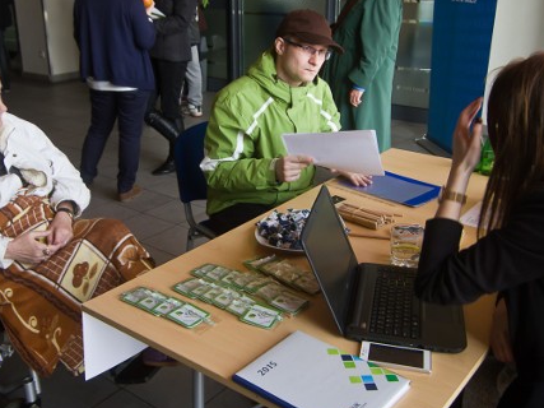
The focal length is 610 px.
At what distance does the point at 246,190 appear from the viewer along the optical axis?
2.10 m

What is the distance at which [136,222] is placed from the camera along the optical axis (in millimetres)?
3474

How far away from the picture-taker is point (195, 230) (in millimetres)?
2251

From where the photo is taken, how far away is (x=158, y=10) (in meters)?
3.92

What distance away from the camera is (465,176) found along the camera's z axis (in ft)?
4.08

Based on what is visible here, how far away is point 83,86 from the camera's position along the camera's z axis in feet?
23.5

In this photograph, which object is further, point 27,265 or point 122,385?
point 122,385

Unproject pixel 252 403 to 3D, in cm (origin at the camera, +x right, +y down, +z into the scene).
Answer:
(-7, 69, 211)

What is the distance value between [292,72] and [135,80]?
1.72 meters

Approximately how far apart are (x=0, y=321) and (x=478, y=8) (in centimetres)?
339

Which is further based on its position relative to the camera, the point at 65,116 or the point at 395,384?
the point at 65,116

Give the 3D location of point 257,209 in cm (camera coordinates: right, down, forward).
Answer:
(-5, 2, 210)

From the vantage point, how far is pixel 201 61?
614 centimetres

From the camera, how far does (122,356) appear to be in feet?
4.77

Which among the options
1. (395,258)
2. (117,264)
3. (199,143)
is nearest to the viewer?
(395,258)

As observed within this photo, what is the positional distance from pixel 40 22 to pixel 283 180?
6.22 m

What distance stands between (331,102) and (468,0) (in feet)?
6.91

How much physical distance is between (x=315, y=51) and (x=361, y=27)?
124 cm

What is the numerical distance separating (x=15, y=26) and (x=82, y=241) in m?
6.56

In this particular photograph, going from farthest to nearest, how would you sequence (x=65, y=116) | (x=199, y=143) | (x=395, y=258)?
(x=65, y=116) > (x=199, y=143) > (x=395, y=258)

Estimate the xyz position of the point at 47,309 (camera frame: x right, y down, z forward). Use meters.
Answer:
(-0.65, 0.30, 1.75)

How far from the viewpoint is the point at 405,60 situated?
5493 mm

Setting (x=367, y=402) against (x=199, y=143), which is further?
(x=199, y=143)
